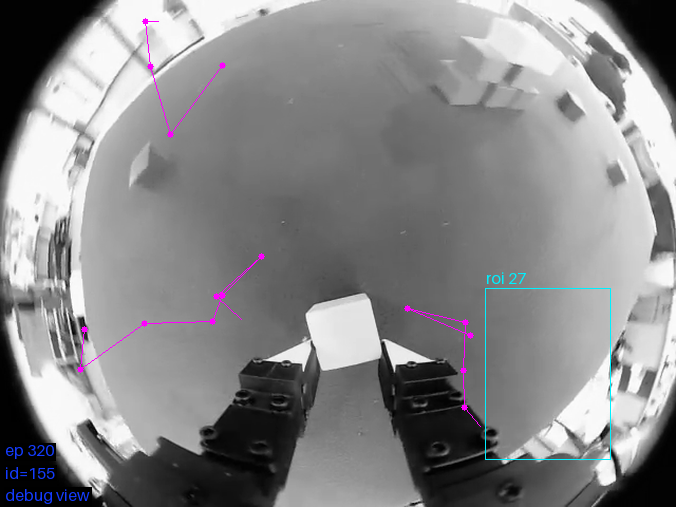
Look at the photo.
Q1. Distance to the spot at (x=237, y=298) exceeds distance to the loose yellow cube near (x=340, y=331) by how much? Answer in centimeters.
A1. 3.1

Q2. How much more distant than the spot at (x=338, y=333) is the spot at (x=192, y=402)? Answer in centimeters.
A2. 2.3

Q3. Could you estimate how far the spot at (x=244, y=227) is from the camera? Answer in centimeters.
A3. 13.2

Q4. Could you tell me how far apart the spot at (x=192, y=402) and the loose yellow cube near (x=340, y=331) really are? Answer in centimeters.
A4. 15.3

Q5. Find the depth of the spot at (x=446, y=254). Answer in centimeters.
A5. 12.5

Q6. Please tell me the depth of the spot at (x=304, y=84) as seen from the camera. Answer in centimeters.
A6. 14.3

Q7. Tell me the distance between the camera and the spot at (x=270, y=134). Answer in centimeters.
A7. 13.8

